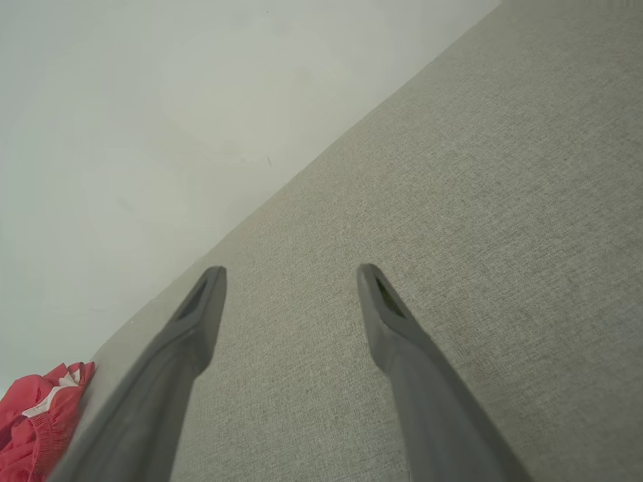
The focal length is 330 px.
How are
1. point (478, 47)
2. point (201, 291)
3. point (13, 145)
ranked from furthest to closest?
point (13, 145), point (478, 47), point (201, 291)

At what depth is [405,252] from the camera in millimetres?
217

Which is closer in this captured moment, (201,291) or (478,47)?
(201,291)

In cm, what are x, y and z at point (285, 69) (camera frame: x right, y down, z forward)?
(-5.8, -27.5, 54.3)

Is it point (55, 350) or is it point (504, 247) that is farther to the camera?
point (55, 350)

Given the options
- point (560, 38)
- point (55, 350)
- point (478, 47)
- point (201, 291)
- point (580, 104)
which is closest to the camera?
point (201, 291)

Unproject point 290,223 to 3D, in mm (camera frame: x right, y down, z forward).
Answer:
(-33, -19, 350)

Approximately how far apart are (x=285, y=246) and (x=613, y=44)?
28.0 cm

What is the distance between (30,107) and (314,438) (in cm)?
69.2

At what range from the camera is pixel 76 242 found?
26.45 inches

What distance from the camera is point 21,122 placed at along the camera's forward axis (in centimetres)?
53.8

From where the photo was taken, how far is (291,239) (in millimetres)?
322

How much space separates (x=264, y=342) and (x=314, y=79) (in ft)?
1.510

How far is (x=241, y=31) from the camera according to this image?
509 millimetres

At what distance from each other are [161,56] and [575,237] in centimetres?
58.9

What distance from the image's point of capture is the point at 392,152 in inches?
12.06

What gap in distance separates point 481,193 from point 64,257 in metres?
0.829

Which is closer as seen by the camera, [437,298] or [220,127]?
[437,298]

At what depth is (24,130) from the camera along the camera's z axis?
54.7cm

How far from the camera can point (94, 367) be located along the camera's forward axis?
1.677 ft

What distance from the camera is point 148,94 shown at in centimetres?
54.0

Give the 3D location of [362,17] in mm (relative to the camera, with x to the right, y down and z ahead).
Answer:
(61, -335, 514)

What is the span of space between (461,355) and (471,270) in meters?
0.048
